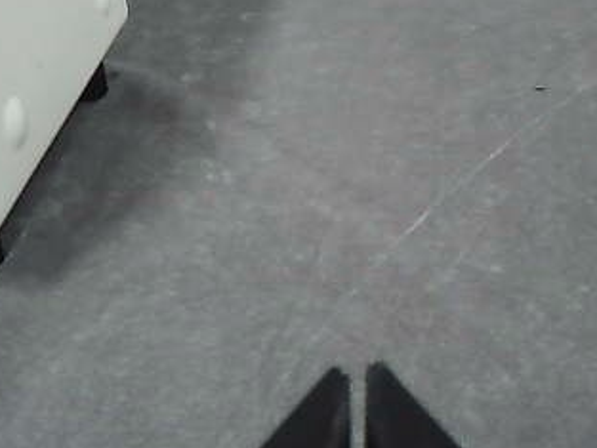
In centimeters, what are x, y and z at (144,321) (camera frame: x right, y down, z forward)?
(-5.4, 3.4, 30.8)

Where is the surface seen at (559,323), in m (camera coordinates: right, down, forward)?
(0.091, 0.034, 0.295)

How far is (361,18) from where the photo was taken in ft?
1.693

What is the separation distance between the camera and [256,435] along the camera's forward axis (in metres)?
0.265

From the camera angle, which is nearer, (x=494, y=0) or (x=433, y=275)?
(x=433, y=275)

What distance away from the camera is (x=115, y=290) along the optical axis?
32.2 centimetres

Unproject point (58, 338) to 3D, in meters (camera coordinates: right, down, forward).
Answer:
(-0.082, 0.039, 0.304)

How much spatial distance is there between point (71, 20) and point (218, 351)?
0.167m

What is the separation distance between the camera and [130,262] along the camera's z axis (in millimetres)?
336

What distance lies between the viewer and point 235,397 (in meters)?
0.278

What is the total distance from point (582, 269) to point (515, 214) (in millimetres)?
41

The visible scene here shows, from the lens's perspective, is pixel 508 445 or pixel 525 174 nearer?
pixel 508 445

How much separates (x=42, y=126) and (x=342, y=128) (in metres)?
0.138

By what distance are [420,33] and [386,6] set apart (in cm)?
4.5

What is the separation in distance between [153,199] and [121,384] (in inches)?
4.12

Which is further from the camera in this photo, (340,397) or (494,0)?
(494,0)

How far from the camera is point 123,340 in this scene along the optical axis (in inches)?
11.87

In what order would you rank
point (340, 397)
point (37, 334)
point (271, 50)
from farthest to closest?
point (271, 50)
point (37, 334)
point (340, 397)

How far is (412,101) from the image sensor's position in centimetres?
42.8

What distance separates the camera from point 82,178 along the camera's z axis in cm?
38.5

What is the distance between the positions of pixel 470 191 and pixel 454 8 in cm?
20.0

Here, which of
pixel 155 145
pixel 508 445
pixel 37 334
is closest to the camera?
pixel 508 445

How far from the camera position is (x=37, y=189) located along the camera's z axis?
0.380 meters
